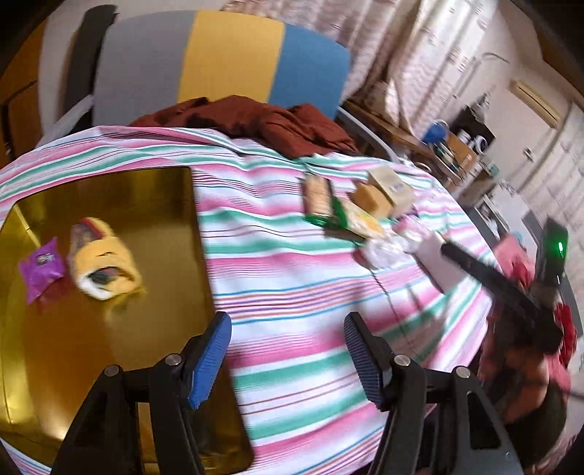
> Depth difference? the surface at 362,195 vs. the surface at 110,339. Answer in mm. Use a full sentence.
The front-to-back separation from the surface at 110,339 back to the surface at 362,195 is 220 mm.
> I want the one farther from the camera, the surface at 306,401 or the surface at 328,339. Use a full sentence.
In terms of distance to the camera, between the surface at 306,401 and the surface at 328,339 the larger belongs to the surface at 328,339.
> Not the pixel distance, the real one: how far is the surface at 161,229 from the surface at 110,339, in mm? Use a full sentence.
The real-world distance between the surface at 161,229 and the surface at 110,339 is approximately 130 mm.
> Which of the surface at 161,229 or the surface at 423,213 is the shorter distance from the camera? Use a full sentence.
Of the surface at 423,213 and the surface at 161,229, the one nearer the lens is the surface at 161,229.
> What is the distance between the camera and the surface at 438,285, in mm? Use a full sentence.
From the viewpoint of this photo, the surface at 438,285 is 321 mm away.
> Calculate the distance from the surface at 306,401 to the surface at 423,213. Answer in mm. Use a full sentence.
The estimated distance from the surface at 423,213 to the surface at 306,401 is 488 mm.
